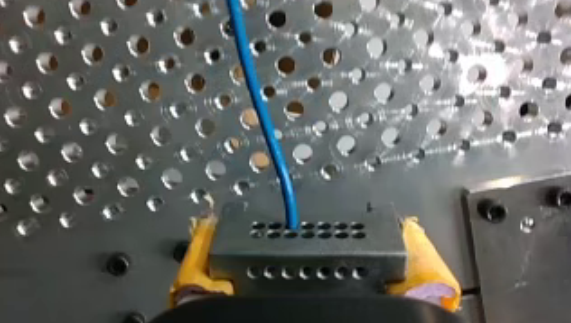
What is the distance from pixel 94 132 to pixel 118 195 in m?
0.030

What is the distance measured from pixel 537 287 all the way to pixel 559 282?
0.010 m

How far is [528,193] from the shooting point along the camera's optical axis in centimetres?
23.9

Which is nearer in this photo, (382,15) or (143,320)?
(382,15)

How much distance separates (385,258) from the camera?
4.22 inches

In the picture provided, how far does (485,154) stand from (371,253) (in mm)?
154

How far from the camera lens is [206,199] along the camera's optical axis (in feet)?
0.810

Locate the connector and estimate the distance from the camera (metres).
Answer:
[311,249], 0.108 metres

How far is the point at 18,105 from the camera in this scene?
0.241 m

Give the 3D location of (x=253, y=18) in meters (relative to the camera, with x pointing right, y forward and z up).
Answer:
(-0.013, 0.232, 0.061)

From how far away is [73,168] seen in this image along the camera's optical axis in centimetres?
24.5

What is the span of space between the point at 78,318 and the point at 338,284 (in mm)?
191

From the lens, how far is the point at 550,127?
0.783 ft

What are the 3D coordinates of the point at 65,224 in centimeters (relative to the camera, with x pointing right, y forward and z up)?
(-10.0, 25.1, -2.9)

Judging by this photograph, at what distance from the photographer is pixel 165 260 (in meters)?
0.252

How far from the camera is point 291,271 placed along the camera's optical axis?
0.108 metres

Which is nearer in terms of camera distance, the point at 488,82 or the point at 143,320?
the point at 488,82
